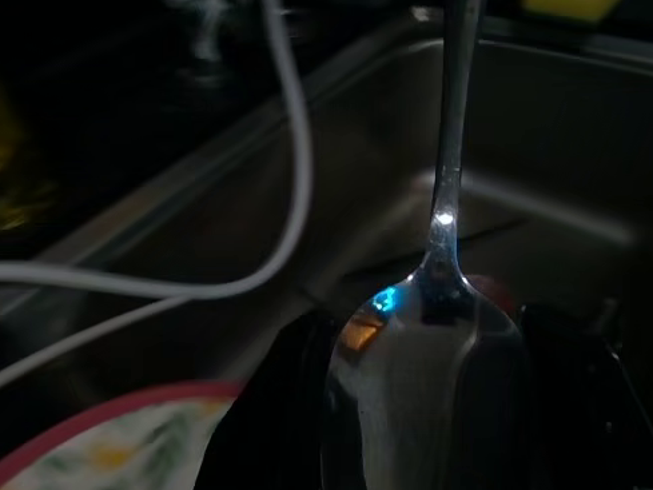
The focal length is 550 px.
From the camera's point of view, is the spot at (612, 72) or the spot at (72, 250) farther away? the spot at (612, 72)
Which one is deeper in the image, the spot at (24, 259) or the spot at (147, 243)? the spot at (147, 243)
the depth at the spot at (206, 214)? about 417 millimetres
Say the depth of the spot at (164, 426). about 217 millimetres
In this picture, how far from the camera is the spot at (96, 467)? about 208 millimetres
